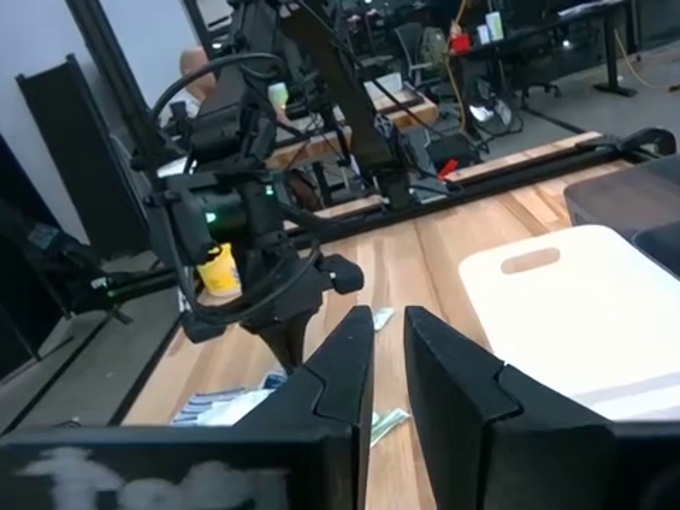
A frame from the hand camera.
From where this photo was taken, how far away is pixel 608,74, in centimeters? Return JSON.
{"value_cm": 413.4}
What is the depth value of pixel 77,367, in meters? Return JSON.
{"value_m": 2.597}
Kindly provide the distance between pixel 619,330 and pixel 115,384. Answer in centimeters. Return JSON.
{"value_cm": 239.7}
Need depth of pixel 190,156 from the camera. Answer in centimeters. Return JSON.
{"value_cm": 43.4}
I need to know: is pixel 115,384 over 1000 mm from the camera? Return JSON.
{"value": true}
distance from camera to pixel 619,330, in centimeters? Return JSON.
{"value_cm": 39.1}
